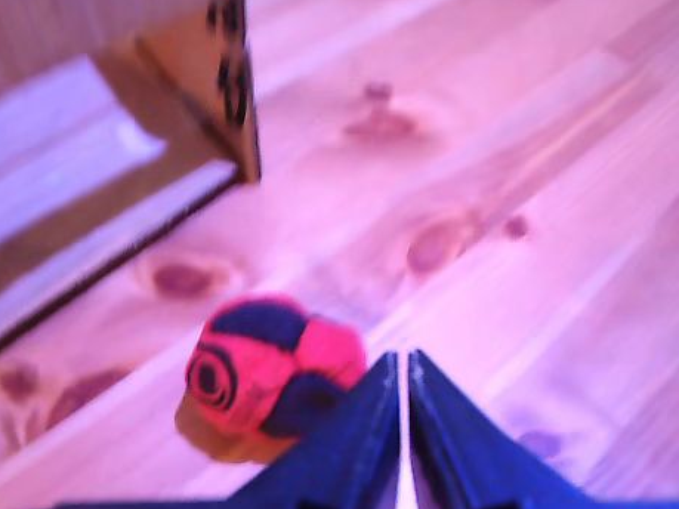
point (429, 478) or point (308, 361) nearer to camera
Reply in plain English.
Answer:
Going with point (429, 478).
Is the footbag at pixel (256, 369) less than 47 cm from the camera? Return a boolean.
Answer:
True
Now find how far point (89, 332) is from point (76, 43). Give it in centimetres. Roughly is fine. Reply in plain English.
Answer:
About 12 cm, straight-line.
Please report the distance between the lens and point (89, 332). Give it in centimetres. Roughly is fine. Reply in plain English.
Answer:
Depth: 26 cm.
Given point (417, 144) and point (76, 43), return the one closer to the camera. Reply in plain English.
Answer:
Point (76, 43).
So is point (613, 6) further from the camera than 70 cm, would you say? Return a boolean.
Answer:
False
How far into the scene is point (191, 164), counting from the camera? Give it in centimetres. Roughly is fine. Reply in plain English.
Answer:
The depth is 29 cm.
